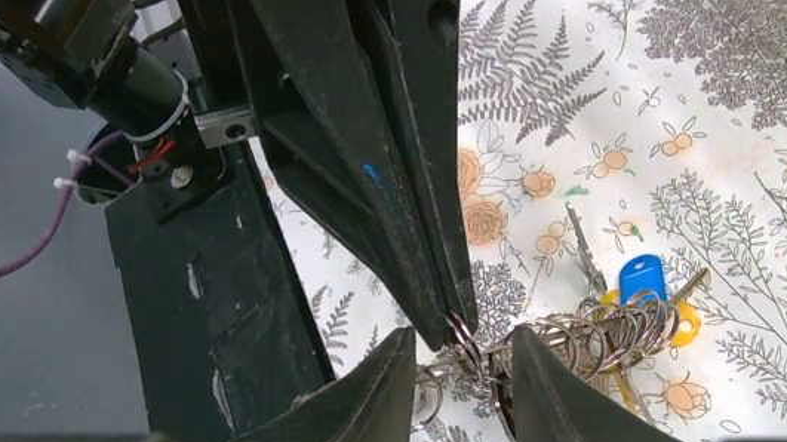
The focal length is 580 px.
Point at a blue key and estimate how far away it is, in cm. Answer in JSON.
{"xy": [642, 273], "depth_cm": 28.2}
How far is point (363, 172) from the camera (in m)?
0.14
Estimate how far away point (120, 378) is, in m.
0.39
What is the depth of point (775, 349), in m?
0.26
